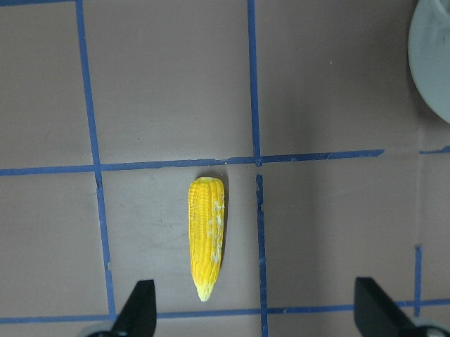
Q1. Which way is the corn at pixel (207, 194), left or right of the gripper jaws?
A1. Left, I think.

